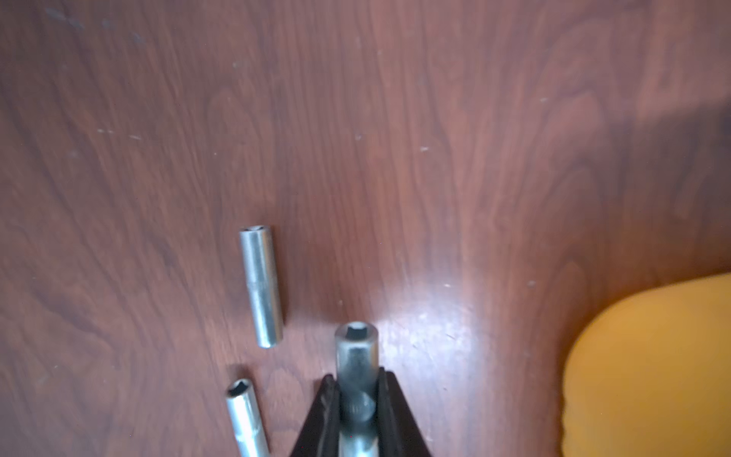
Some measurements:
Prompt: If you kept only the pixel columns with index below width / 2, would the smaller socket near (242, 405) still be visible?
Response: yes

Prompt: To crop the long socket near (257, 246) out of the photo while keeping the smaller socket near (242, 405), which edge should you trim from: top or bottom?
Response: top

